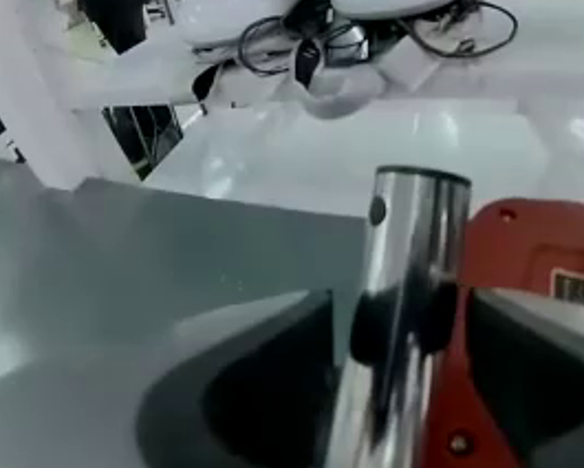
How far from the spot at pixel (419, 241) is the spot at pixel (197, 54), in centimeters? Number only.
67.2

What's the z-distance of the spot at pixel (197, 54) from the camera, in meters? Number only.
0.617

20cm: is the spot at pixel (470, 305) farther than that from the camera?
no

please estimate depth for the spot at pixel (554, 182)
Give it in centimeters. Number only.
74.3

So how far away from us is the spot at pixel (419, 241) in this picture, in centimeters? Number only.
9.6

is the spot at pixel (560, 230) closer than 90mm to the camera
no

